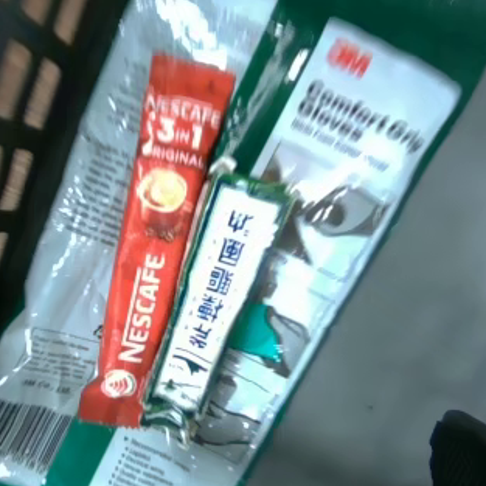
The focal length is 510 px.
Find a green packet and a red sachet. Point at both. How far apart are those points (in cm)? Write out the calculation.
Green packet: pixel (365, 58), depth ≈ 19.0 cm
Red sachet: pixel (190, 90), depth ≈ 19.5 cm
Difference in the image plane ≈ 6.7 cm
Depth difference = 19.5 - 19.0 = 0.5 cm
Distance = √(difference in the image plane² + depth difference²) = √(6.7² + 0.5²) = 6.7 cm
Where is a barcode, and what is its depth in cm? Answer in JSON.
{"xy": [24, 430], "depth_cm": 22.6}
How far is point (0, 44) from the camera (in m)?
0.168
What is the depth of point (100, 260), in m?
0.211
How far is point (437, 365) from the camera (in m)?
0.213
